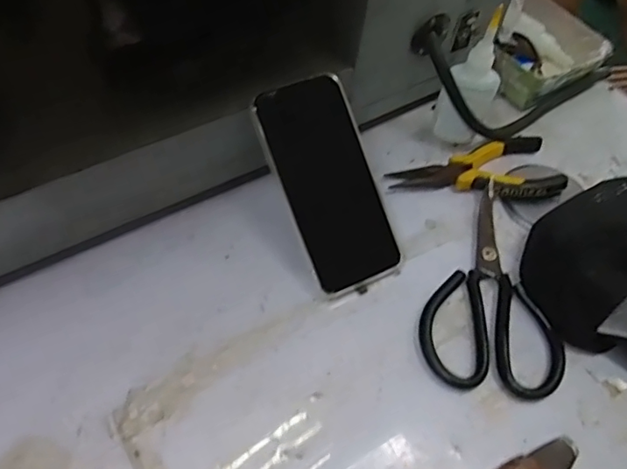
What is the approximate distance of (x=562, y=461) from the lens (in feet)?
1.138

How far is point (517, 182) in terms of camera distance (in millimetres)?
480

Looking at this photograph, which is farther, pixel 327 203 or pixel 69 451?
pixel 327 203

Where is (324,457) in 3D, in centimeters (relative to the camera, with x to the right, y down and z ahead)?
(0.7, 14.4, 34.8)

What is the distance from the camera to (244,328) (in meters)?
0.399

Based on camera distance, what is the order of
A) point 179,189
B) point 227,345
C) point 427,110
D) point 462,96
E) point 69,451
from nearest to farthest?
1. point 69,451
2. point 227,345
3. point 179,189
4. point 462,96
5. point 427,110

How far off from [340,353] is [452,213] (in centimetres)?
16.9

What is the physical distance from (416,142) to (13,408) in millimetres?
399

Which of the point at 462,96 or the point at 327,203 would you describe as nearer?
the point at 327,203

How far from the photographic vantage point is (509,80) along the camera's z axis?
558 mm

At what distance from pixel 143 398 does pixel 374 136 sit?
31.0 centimetres

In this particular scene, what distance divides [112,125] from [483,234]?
12.15 inches

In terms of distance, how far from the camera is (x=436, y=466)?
1.148 ft

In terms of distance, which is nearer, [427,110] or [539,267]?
[539,267]

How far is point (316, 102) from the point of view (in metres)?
0.412

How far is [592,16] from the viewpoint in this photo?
2.052 metres

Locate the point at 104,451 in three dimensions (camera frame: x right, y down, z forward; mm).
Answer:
(-133, 138, 342)

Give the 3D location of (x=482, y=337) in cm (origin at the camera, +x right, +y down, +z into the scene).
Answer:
(12.7, 7.7, 40.2)

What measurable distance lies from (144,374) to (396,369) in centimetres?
17.7

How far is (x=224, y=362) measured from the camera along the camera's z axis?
1.258ft

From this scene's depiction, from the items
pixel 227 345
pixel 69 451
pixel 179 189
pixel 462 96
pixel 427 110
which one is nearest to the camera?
pixel 69 451

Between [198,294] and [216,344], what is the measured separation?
4.5 centimetres

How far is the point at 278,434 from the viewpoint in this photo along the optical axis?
0.357m
